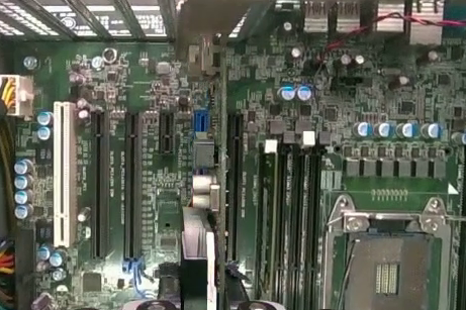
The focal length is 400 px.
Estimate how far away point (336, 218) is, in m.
0.24
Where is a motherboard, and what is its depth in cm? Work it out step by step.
Location: (336, 146)
Endpoints: (18, 189), (462, 192)
Apparent size = sqrt((462 - 18)**2 + (192 - 189)**2) = 444 px
Actual size ~ 27.1 cm
Distance = focal length * actual size / apparent size = 400 * 27.1 / 444 = 24.4 cm
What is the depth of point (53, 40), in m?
0.24
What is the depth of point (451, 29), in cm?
23.4
